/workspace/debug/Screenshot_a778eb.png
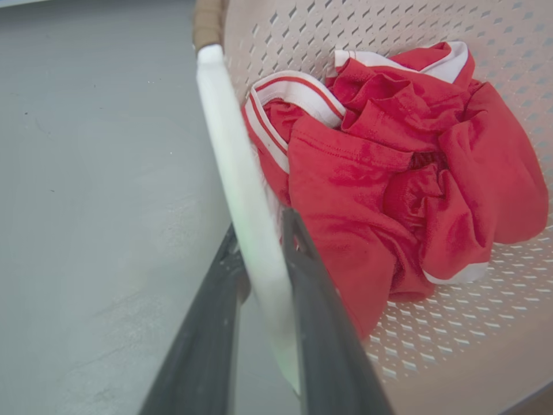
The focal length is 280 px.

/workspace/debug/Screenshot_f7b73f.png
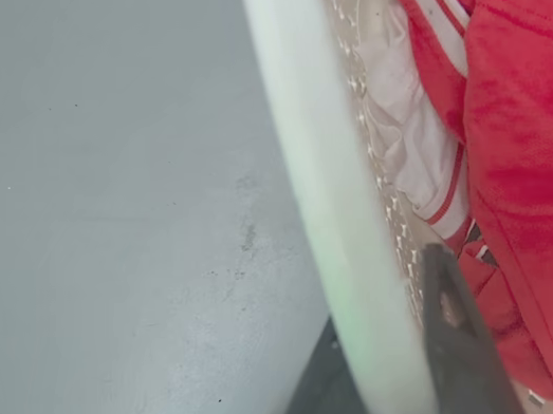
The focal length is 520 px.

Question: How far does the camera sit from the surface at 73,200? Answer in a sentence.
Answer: From the lens, the surface at 73,200 is about 17.0 in away.

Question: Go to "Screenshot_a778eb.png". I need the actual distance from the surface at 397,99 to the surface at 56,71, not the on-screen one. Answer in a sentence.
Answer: The 3D distance between the surface at 397,99 and the surface at 56,71 comes to 10.8 in.

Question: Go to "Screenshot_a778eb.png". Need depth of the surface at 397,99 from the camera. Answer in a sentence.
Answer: The picture puts the surface at 397,99 at a depth of 7.9 in.

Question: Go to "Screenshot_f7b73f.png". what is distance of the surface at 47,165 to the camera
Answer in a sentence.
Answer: Relative to the camera, the surface at 47,165 sits at a depth of 17.1 in.

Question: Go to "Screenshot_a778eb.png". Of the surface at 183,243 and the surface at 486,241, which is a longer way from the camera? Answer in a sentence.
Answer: Of the surface at 183,243 and the surface at 486,241, the more remote from the camera is the surface at 183,243.

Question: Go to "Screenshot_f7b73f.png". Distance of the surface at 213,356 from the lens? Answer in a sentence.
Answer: The picture puts the surface at 213,356 at a depth of 16.6 in.

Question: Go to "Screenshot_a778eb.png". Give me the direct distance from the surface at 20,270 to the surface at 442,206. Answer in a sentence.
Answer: The actual distance between the surface at 20,270 and the surface at 442,206 is close to 12.6 in.

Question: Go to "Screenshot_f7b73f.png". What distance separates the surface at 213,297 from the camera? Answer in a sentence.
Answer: The surface at 213,297 has a depth from the camera of 16.5 in.

